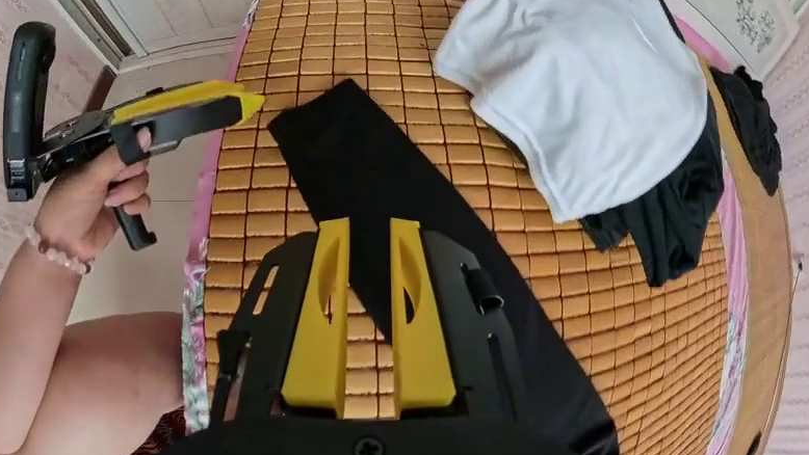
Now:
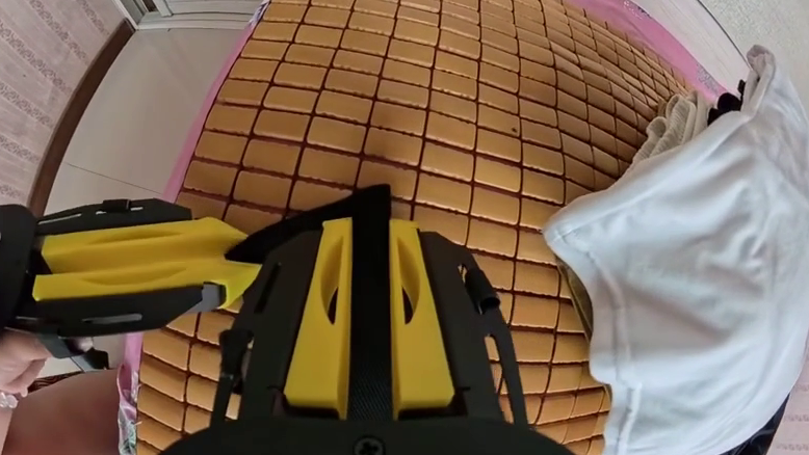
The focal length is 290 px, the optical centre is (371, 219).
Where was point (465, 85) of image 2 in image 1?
[384, 29]
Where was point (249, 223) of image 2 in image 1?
[269, 119]
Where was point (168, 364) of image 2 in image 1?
[223, 216]
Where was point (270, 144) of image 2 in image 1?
[274, 80]
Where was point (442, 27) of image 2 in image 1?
[365, 1]
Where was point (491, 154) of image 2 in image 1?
[407, 59]
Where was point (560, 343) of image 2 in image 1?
[488, 155]
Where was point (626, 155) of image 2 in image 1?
hidden
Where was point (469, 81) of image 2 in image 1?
[387, 26]
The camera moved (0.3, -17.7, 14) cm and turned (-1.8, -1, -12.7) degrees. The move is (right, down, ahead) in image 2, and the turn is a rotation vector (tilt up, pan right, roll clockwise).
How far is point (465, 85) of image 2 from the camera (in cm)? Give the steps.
In image 1: (384, 29)
Lens distortion: too large to triangulate
Estimated depth ≈ 27.2 cm
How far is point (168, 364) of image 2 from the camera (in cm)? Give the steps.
In image 1: (223, 216)
Lens distortion: too large to triangulate
Estimated depth ≈ 19.5 cm
